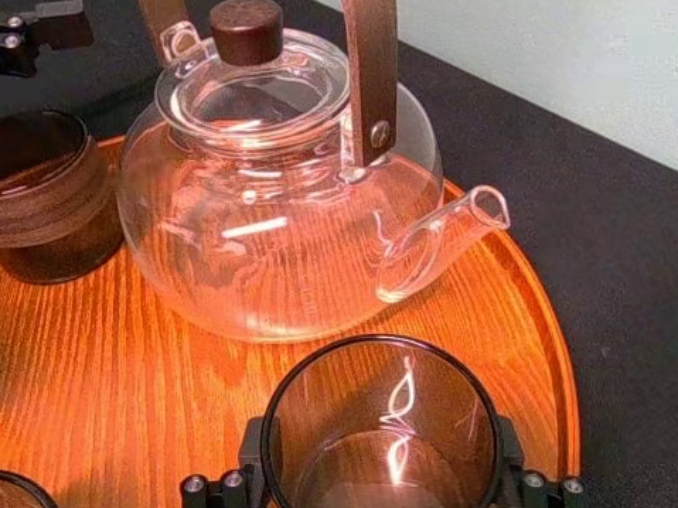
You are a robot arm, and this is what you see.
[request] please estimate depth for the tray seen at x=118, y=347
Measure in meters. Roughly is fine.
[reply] 0.25 m
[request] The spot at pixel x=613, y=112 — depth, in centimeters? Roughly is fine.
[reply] 33 cm
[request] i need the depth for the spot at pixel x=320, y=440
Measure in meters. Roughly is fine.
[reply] 0.19 m
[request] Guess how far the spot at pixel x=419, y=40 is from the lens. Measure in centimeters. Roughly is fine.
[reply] 43 cm
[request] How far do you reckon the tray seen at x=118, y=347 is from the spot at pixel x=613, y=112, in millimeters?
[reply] 303 mm
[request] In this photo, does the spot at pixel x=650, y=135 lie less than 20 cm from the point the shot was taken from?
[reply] No
